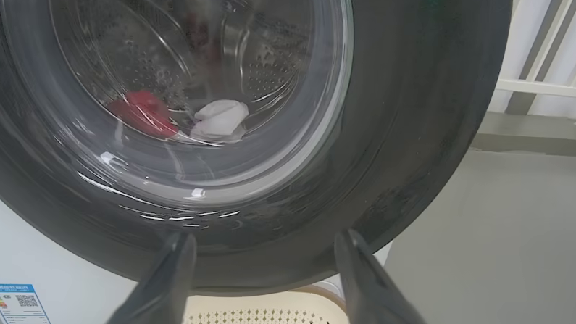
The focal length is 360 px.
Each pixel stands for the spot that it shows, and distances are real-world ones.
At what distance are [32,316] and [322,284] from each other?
469mm

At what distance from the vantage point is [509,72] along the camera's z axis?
1.554 metres

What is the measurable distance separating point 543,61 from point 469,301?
1.295 m

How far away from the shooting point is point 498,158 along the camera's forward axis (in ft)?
4.689

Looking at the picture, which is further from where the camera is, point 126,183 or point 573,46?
point 573,46

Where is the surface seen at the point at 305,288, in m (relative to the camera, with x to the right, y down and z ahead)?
(0.028, 0.197, 0.525)

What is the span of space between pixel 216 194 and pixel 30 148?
0.663ft

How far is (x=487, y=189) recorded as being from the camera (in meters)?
1.198

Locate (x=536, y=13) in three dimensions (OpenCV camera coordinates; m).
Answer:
(0.967, -0.574, 1.475)

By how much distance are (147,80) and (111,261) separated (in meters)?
0.245

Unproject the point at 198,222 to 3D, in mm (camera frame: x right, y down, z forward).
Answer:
(-104, 73, 405)

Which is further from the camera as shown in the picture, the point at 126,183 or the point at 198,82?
the point at 198,82

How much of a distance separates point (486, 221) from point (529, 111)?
3.327 ft

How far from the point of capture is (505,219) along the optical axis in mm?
1050

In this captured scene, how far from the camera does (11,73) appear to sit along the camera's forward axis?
33.8cm

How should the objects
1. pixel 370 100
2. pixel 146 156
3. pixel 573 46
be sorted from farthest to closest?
1. pixel 573 46
2. pixel 146 156
3. pixel 370 100

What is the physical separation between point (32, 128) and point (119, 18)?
6.53 inches

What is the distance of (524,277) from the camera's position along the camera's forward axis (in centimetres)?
83.2

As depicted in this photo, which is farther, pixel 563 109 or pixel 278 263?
pixel 563 109

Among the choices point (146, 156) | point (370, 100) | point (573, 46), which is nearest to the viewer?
point (370, 100)

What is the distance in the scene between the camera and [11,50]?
0.338 meters

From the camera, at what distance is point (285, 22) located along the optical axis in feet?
1.356

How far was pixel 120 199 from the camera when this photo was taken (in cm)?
38.9
